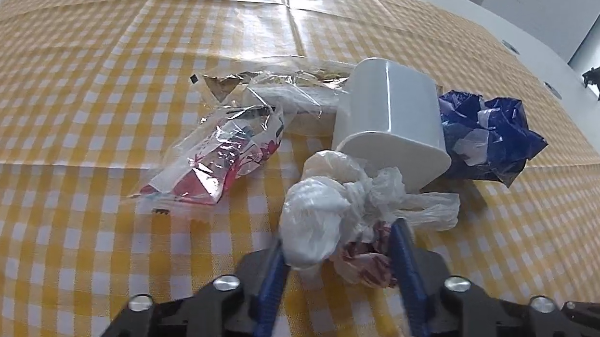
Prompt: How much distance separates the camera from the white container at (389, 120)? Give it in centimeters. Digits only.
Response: 14.3

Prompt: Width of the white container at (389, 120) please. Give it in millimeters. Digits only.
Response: 62

